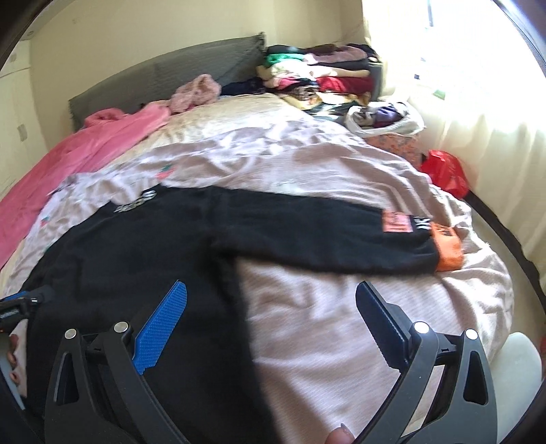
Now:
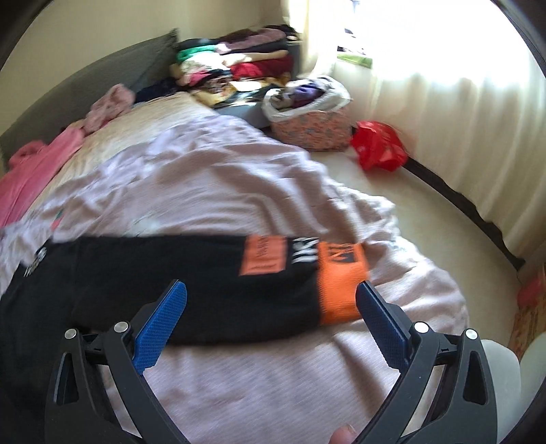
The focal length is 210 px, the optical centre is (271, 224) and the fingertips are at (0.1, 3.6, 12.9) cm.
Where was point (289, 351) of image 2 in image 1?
[418, 284]
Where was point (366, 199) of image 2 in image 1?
[455, 200]
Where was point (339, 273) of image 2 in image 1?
[444, 240]
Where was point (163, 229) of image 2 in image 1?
[310, 193]
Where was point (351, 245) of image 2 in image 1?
[447, 227]
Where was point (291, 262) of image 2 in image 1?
[416, 228]
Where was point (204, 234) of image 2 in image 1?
[349, 202]
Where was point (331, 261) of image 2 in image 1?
[438, 233]
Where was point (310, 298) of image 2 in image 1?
[430, 250]
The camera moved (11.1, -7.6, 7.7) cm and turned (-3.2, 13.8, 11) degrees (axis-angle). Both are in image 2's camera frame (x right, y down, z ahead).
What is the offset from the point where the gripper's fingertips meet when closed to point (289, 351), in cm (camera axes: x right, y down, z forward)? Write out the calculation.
Same point in image 1: (418, 284)
Lens distortion: too large to triangulate
Depth: about 14.8 cm
Right of the camera: about 1.5 cm
Down from the camera: about 10.3 cm
From the fingertips = (right, down, depth) - fingertips = (1.5, 10.3, 14.8) - (0.1, 3.6, 12.9) = (1.4, 6.7, 1.9) cm
If I closed now, would that point be between the fingertips? no
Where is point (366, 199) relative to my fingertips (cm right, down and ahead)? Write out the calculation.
Same point in image 1: (455, 200)
Lens distortion: too large to triangulate
Depth: about 22.4 cm
Right of the camera: about 11.0 cm
Down from the camera: about -2.9 cm
From the fingertips = (right, down, depth) - fingertips = (11.0, -2.9, 22.4) - (0.1, 3.6, 12.9) = (10.9, -6.5, 9.5) cm
If I closed now, would that point be between the fingertips? no
